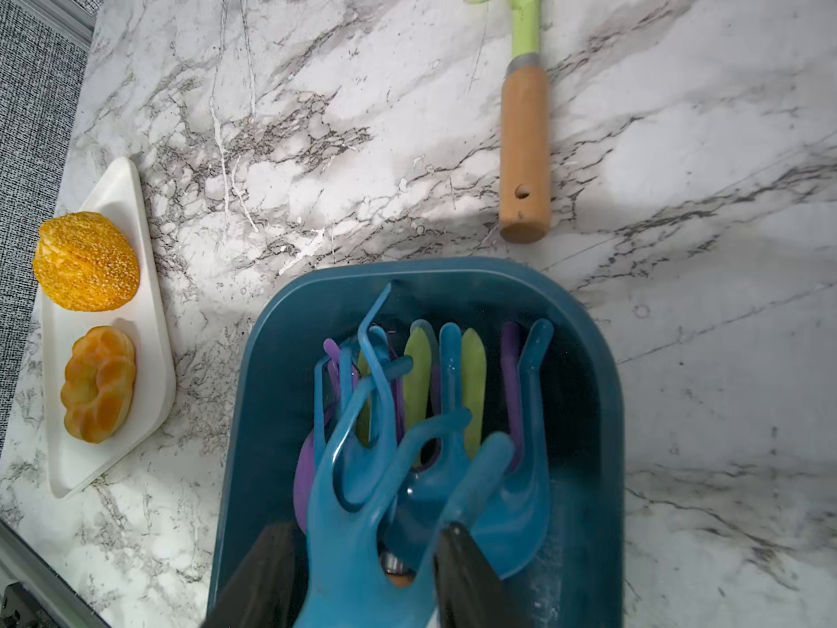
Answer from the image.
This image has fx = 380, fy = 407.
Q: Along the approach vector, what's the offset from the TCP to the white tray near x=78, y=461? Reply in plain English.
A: It's 0.241 metres.
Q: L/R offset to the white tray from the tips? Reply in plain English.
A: Around 0.305 metres left.
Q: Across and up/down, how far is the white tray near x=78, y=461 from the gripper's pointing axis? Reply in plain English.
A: The gripper should go 0.305 metres left and 0.209 metres down.
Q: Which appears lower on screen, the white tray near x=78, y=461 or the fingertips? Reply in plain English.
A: In the photo, the fingertips appear lower than the white tray near x=78, y=461.
